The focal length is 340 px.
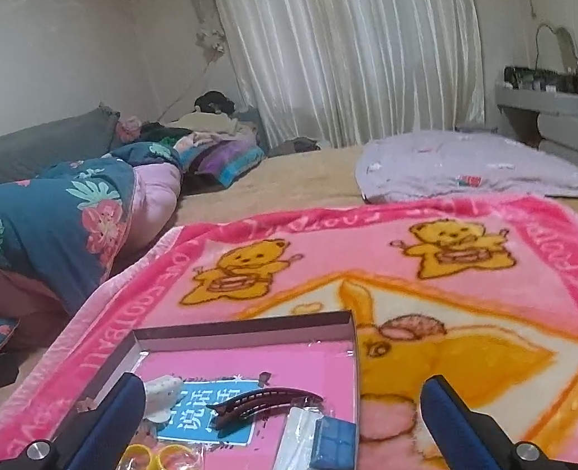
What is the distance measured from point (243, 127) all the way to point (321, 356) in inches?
89.47

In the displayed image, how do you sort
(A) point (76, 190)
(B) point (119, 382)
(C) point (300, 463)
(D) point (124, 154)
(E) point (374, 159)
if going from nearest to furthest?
(B) point (119, 382) < (C) point (300, 463) < (A) point (76, 190) < (D) point (124, 154) < (E) point (374, 159)

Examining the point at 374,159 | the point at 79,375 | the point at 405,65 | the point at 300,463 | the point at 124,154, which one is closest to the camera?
the point at 300,463

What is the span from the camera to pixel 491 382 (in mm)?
263

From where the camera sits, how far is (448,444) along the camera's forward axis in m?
0.08

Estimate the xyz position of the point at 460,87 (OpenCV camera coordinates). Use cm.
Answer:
(137.4, -123.9, 235.4)

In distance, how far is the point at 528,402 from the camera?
226 mm

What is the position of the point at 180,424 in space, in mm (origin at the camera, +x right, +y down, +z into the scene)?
(-110, 187, 294)

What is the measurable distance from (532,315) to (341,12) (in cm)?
266.6

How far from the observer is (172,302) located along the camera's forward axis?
0.55 metres

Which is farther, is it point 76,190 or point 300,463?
point 76,190

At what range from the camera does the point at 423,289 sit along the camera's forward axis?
0.43 metres

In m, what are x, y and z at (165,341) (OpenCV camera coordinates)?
(-0.166, 0.139, 0.421)

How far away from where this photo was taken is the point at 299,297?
482 millimetres

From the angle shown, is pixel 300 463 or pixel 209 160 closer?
pixel 300 463

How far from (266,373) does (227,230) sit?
0.45 metres

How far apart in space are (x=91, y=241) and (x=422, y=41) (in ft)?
8.83

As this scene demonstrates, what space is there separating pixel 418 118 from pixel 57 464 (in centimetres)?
288.4

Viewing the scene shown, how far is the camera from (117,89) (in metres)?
2.23

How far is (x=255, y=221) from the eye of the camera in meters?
0.76

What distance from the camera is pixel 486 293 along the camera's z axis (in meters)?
0.39

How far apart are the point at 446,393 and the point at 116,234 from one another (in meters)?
0.69

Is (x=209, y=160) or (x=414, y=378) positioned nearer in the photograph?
(x=414, y=378)
